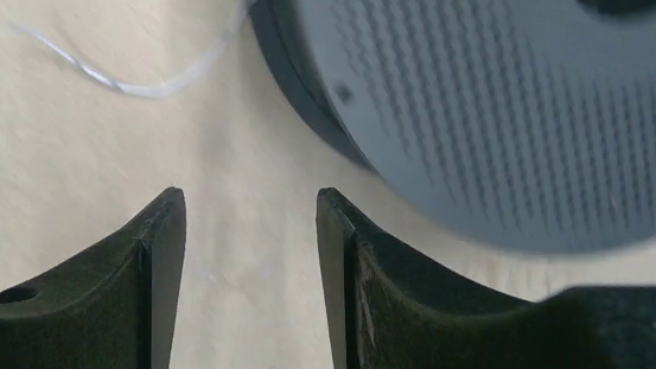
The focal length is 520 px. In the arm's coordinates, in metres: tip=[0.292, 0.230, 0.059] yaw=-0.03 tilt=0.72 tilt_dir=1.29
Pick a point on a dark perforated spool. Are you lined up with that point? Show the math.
Dark perforated spool: pixel (548, 118)
Spot straight below the gripper: (224, 159)
Gap right in the picture ≈ 0.083 m
Gap up in the picture ≈ 0.023 m
Picture right, in the arm's axes = (cos(yaw), sin(yaw)) = (cos(-0.03), sin(-0.03)) = (1.000, -0.030)
Picture up, in the arm's axes = (-sin(yaw), cos(yaw)) = (0.030, 1.000)
Move = gap right · picture right + gap up · picture up = 0.083 · (1.000, -0.030) + 0.023 · (0.030, 1.000) = (0.084, 0.021) m
Target = tip + move = (0.292, 0.230) + (0.084, 0.021) = (0.376, 0.251) m
Distance to move = √(0.084² + 0.021²) = 0.087 m
Lined up (within 0.02 m)? 0.087 ≥ 0.02, so no
